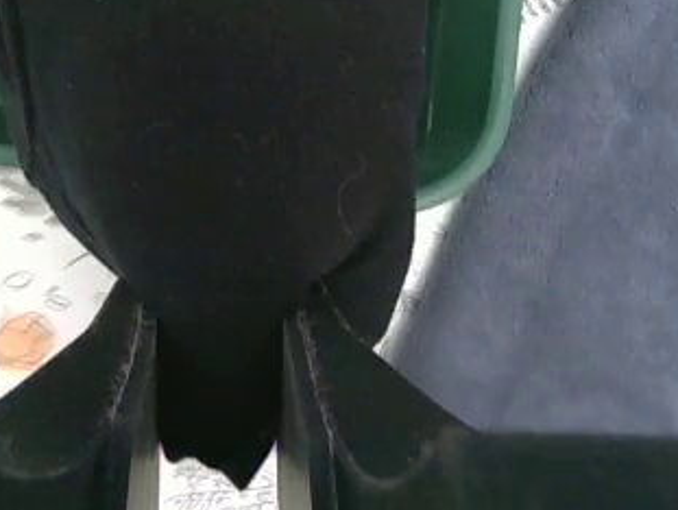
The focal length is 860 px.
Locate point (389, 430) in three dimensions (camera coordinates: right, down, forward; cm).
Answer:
(0.4, 1.6, 8.0)

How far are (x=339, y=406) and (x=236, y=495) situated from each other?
0.208 m

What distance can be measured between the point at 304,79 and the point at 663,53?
0.658 ft

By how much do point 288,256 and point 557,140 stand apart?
18.1 centimetres

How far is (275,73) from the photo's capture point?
0.114 m

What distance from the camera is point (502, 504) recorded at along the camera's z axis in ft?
0.112

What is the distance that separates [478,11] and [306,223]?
12.0cm

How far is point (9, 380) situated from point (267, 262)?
0.190 m

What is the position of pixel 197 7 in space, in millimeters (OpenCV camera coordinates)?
(-19, -33, 111)

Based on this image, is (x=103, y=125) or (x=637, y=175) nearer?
(x=103, y=125)

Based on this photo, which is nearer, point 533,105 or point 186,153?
point 186,153

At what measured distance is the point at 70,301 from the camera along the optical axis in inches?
10.85

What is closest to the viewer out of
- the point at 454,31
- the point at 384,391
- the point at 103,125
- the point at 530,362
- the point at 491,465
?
the point at 491,465

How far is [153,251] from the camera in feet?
0.373

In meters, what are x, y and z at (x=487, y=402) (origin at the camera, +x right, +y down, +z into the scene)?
(0.044, 0.044, 0.272)

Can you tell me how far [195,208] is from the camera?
0.373ft

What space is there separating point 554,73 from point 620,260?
0.062m

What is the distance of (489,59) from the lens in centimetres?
20.2

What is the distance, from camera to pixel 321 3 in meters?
0.117

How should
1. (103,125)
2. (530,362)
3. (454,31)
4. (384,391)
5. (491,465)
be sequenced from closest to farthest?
(491,465) → (384,391) → (103,125) → (454,31) → (530,362)

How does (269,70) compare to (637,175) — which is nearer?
(269,70)

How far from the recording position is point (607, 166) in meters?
0.279

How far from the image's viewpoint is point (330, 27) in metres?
0.117
